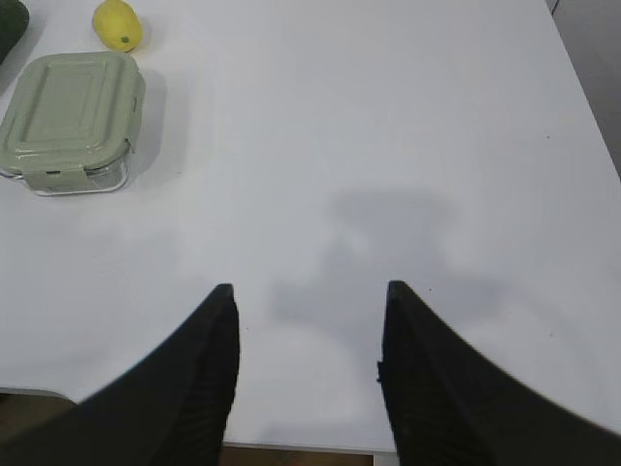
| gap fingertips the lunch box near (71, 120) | 328 mm |
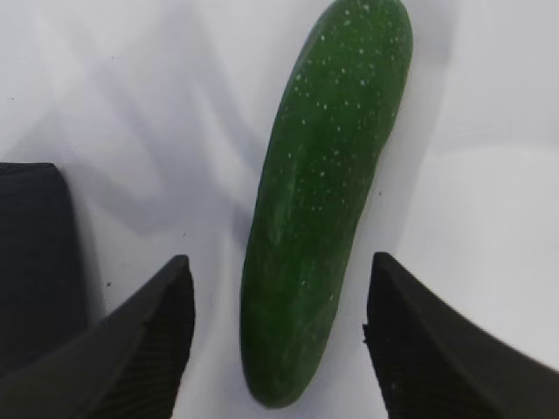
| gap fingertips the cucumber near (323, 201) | 53 mm |
